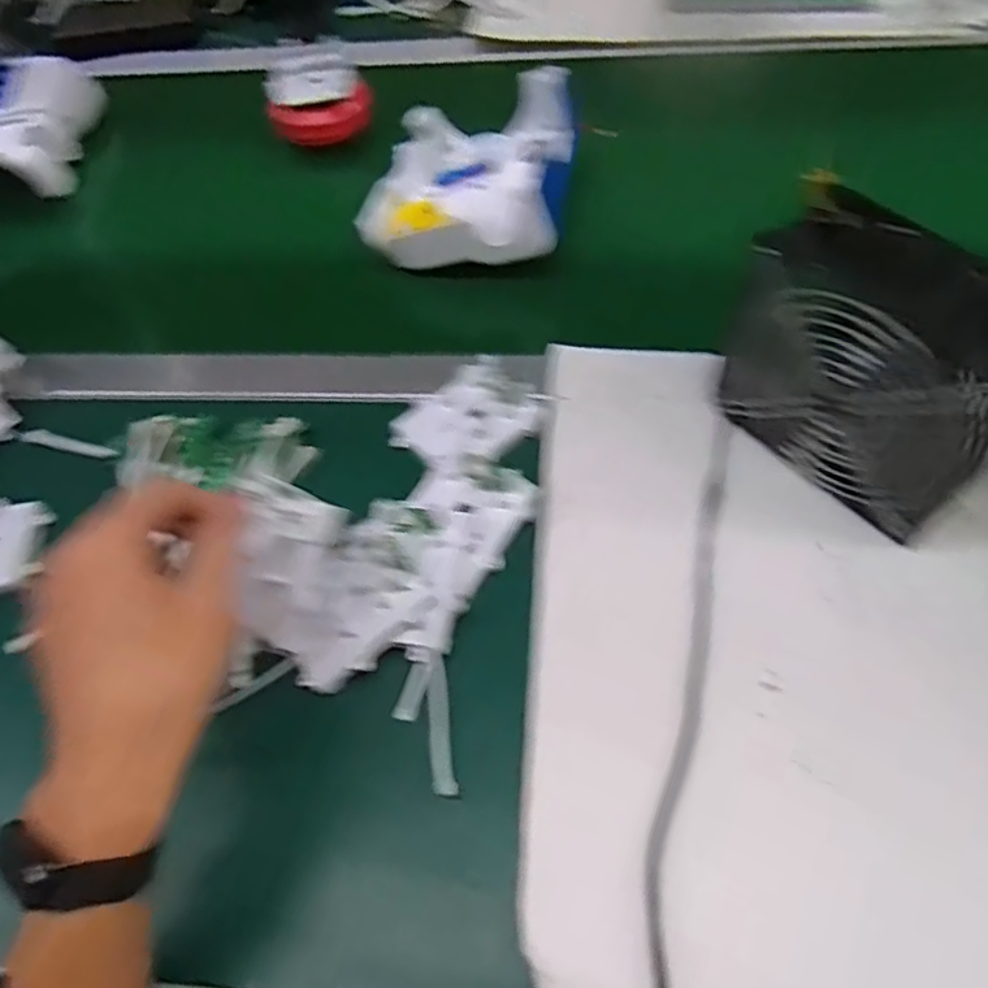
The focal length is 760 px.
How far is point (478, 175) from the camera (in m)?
0.579
